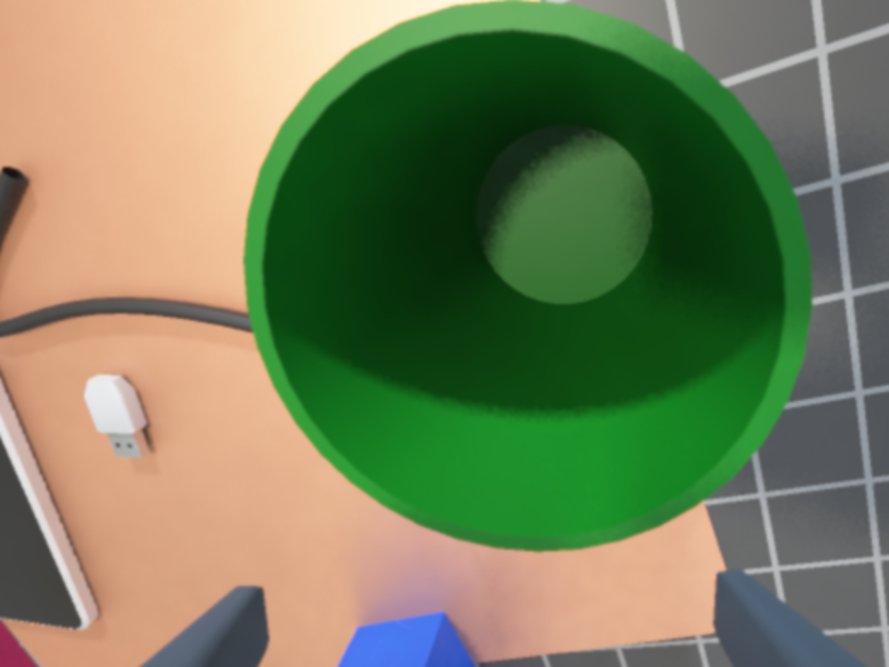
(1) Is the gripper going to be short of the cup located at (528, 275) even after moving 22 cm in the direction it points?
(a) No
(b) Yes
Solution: a
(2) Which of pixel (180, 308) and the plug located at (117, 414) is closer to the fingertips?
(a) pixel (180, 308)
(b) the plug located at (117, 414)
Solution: a
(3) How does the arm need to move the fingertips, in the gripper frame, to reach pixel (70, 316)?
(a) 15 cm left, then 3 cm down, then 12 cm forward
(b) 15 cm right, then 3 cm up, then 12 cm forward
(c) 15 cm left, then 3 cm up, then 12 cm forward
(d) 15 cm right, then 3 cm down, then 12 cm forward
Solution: c
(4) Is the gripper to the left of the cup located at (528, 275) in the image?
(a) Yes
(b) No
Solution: a
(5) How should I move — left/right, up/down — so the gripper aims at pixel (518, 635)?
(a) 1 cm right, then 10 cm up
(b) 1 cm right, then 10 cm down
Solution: b
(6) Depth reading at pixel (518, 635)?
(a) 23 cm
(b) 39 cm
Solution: a
